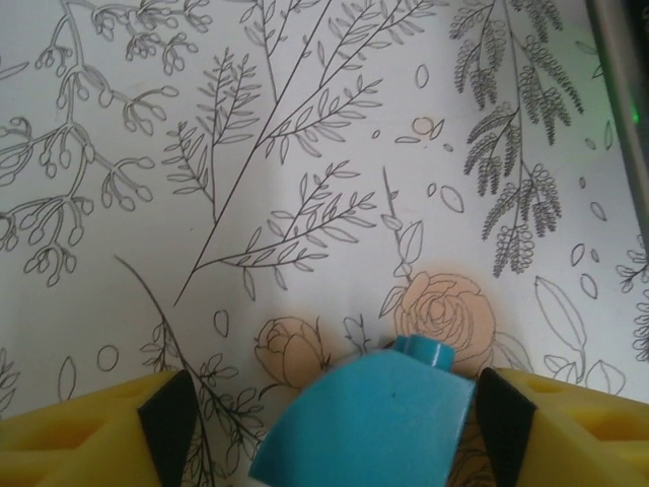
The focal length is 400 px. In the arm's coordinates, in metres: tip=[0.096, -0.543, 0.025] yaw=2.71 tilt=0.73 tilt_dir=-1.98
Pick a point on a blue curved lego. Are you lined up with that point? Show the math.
Blue curved lego: pixel (375, 421)
Where the gripper would land if lowered vertically: (335, 388)
Gap right in the image ≈ 0.007 m
Gap up in the image ≈ -0.003 m
Image right, in the arm's axes = (cos(yaw), sin(yaw)) = (cos(2.71), sin(2.71)) = (-0.908, 0.418)
Image up, in the arm's axes = (-sin(yaw), cos(yaw)) = (-0.418, -0.908)
Move = gap right × image right + gap up × image up = 0.007 × (-0.908, 0.418) + (-0.003) × (-0.418, -0.908) = (-0.005, 0.006) m
New position = tip + move = (0.096, -0.543) + (-0.005, 0.006) = (0.091, -0.537) m
Length of the move = √((-0.005)² + 0.006²) = 0.008 m
Lined up (within 0.02 m)? 0.008 < 0.02, so yes
